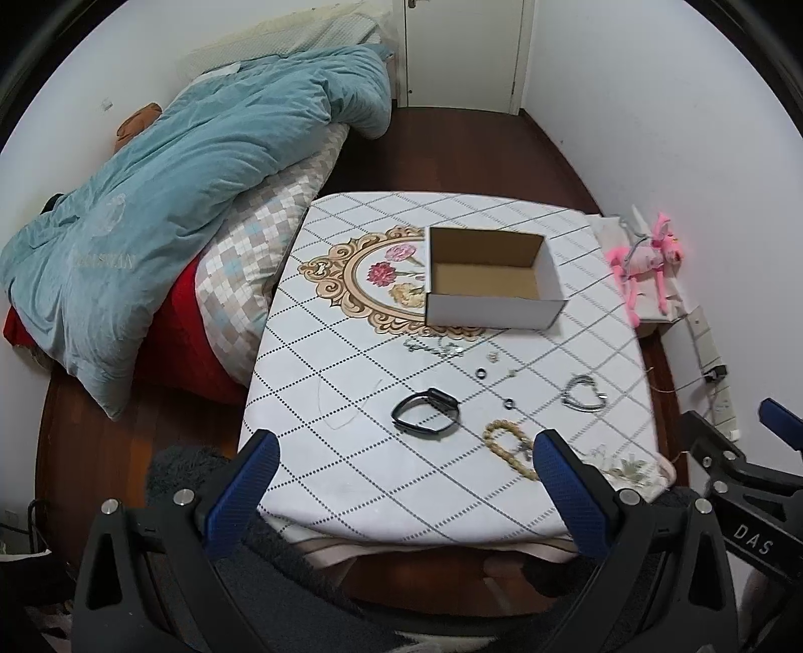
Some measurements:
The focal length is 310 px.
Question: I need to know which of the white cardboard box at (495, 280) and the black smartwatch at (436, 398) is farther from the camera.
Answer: The white cardboard box

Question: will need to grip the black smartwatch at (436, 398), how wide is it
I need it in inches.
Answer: Roughly 2.1 in

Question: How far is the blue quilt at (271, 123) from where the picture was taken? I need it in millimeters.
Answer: Roughly 453 mm

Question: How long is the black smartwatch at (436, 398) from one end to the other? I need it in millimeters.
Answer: Roughly 76 mm

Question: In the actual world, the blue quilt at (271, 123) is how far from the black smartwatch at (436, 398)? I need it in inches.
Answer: Roughly 23.1 in

